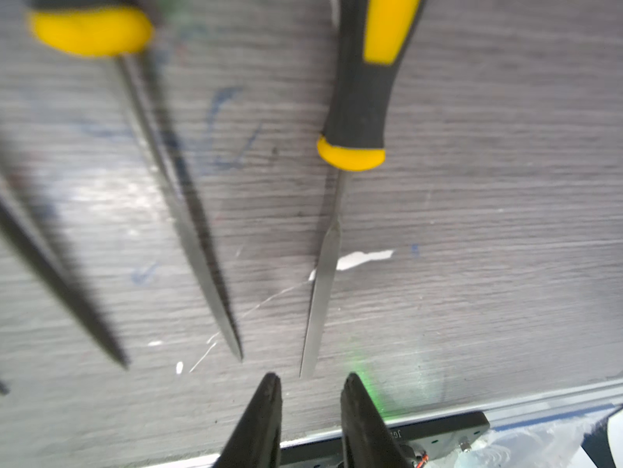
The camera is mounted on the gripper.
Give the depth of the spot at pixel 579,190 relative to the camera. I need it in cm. 9.4 cm
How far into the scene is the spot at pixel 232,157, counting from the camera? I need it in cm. 7.0 cm
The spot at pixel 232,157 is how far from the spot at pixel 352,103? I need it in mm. 33 mm
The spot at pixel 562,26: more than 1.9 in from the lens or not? Yes
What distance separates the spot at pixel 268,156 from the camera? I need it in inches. 2.8 in
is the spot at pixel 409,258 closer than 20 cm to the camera Yes
